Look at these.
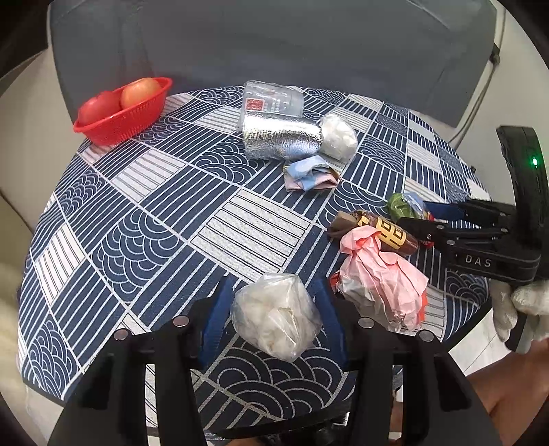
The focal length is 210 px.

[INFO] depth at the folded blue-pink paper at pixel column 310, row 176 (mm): 181
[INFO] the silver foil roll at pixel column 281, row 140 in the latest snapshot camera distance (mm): 195
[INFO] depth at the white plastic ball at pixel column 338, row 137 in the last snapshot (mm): 206
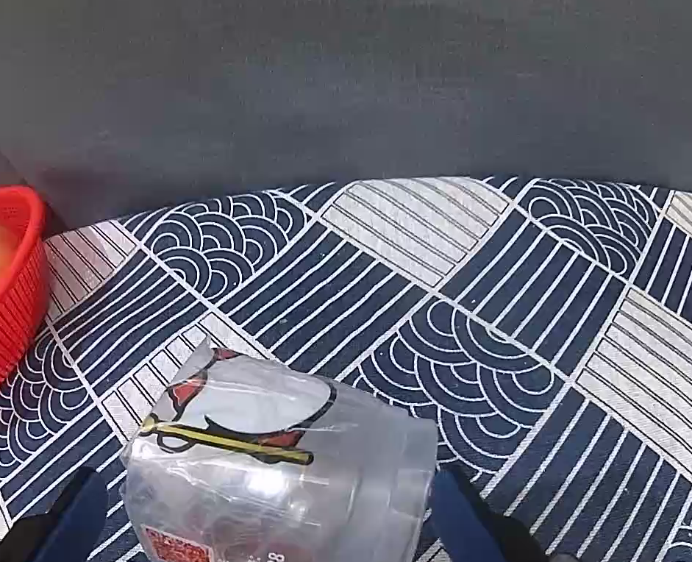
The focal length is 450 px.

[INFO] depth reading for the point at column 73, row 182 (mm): 247
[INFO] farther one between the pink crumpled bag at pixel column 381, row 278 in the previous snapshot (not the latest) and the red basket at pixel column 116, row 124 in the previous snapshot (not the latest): red basket
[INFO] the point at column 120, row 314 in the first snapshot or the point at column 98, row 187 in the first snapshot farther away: point at column 98, row 187 in the first snapshot
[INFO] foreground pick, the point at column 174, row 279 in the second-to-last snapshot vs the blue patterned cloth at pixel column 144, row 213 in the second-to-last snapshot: point at column 174, row 279 in the second-to-last snapshot
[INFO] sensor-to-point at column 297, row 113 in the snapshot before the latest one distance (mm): 217
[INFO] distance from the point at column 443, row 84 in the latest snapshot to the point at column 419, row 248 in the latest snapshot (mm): 86
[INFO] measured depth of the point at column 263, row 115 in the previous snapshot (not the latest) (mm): 188
